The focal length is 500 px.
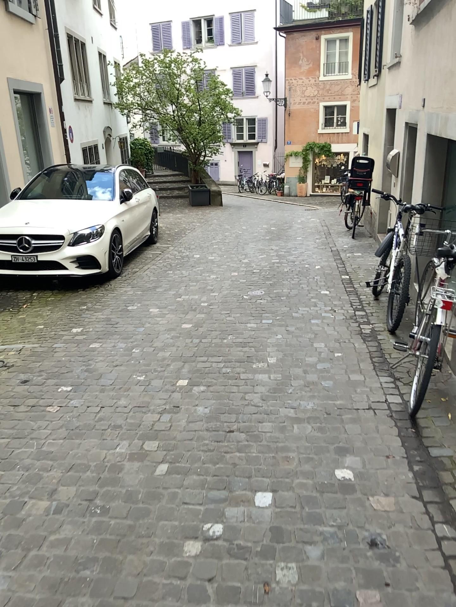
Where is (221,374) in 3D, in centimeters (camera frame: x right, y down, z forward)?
(-4, 55, 357)

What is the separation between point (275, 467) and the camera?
8.15ft

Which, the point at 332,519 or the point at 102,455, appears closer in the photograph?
the point at 332,519

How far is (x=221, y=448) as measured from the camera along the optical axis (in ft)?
8.73

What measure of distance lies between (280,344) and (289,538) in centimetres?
214

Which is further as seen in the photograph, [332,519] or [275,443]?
[275,443]

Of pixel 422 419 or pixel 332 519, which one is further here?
pixel 422 419

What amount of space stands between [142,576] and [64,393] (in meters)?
1.73

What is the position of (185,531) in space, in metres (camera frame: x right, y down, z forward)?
(-0.17, 0.97, 2.08)

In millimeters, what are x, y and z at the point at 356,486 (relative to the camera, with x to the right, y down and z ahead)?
(596, 875, 2328)

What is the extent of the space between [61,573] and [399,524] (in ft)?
4.41

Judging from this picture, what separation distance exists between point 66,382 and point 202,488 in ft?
5.26

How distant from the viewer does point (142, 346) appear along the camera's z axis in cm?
415

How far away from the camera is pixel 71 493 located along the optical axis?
234cm

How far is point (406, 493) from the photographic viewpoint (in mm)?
2266

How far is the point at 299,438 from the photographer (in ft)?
8.95

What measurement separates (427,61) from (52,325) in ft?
13.5

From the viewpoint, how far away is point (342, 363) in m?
3.67

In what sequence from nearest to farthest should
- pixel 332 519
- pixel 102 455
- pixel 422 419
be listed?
pixel 332 519 < pixel 102 455 < pixel 422 419

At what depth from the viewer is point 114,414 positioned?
306 centimetres

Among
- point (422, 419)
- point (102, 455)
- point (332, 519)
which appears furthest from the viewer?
point (422, 419)

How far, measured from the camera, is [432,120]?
4273 millimetres

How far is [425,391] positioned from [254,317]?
6.65 ft
